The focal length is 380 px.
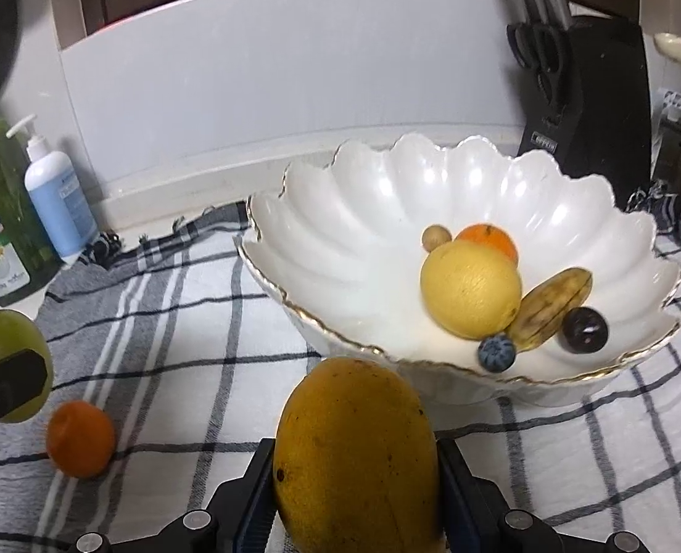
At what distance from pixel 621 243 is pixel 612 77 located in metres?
0.18

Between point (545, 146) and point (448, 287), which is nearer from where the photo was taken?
point (448, 287)

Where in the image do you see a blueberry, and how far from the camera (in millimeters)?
[498, 352], 183 millimeters

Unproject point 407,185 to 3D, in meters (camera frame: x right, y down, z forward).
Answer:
(0.059, -0.083, 0.336)

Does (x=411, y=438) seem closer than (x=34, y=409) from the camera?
Yes

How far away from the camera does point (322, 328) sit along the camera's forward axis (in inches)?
5.87

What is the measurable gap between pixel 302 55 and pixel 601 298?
356 millimetres

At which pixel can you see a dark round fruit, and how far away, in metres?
(585, 330), 0.182 metres

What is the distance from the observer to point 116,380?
226 mm

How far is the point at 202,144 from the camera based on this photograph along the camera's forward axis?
398mm

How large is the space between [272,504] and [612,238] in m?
0.29

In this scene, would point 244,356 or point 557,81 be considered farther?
point 557,81

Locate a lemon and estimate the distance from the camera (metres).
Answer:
[470, 288], 0.187 metres

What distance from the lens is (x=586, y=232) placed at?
26.4 cm

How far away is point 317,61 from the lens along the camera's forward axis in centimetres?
36.0

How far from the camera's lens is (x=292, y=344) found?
0.24 metres

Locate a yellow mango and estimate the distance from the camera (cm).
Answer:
[359, 472], 8.4 cm

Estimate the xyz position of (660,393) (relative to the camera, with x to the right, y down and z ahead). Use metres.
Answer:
(0.209, 0.064, 0.174)

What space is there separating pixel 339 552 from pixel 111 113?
0.46 m

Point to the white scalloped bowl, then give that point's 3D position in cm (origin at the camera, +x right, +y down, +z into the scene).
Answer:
(351, 219), at (0.9, -4.8, 31.7)

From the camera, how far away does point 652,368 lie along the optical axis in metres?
0.19

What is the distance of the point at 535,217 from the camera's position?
297 millimetres
